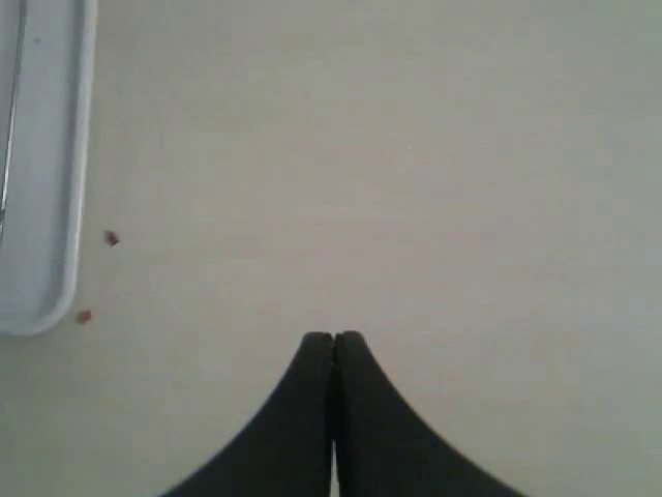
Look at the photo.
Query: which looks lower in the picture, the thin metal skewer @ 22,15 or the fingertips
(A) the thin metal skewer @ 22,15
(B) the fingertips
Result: B
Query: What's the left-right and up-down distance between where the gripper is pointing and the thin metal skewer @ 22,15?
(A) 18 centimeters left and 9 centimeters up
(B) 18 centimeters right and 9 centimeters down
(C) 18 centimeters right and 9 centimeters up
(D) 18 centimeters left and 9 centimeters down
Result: A
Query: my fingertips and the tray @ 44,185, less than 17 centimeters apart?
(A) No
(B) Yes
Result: A
